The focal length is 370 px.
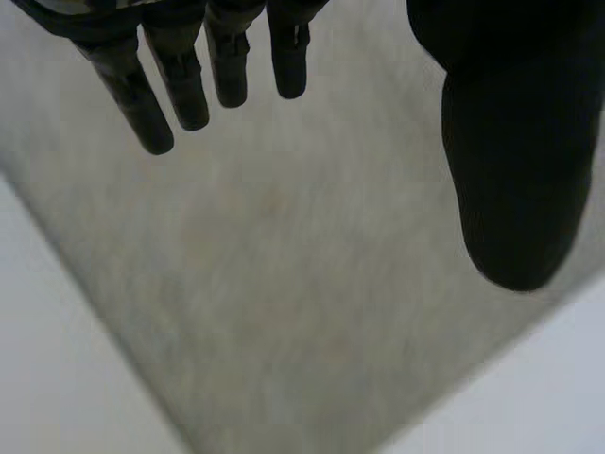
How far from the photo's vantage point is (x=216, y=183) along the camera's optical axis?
578 millimetres

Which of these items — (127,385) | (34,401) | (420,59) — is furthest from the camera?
(420,59)

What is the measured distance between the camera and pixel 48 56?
57.2 cm

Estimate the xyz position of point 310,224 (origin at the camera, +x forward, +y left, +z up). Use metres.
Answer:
(0.585, -0.011, 0.009)

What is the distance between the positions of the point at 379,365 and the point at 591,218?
438 mm

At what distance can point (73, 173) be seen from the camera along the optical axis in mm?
562

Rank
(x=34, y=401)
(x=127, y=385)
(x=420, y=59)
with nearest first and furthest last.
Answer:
(x=34, y=401)
(x=127, y=385)
(x=420, y=59)

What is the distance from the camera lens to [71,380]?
43.7cm

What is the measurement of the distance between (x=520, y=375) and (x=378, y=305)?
217mm

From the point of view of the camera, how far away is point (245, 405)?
557 mm

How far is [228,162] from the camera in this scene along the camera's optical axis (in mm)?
583

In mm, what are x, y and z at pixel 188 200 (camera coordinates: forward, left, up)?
(573, 178, 45)

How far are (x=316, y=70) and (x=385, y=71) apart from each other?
0.379 feet

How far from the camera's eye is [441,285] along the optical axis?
0.595 meters

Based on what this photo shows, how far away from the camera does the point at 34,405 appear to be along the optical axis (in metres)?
0.389

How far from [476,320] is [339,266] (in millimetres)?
239

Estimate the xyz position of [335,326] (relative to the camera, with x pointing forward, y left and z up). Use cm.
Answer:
(57.6, -4.9, -15.0)

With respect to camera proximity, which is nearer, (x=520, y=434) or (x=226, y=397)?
(x=520, y=434)

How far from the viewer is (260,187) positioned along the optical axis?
0.583m

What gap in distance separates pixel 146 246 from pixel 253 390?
10.73 inches

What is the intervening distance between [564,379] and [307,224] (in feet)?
1.297

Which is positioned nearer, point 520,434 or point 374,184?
point 520,434

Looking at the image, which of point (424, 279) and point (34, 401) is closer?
point (34, 401)
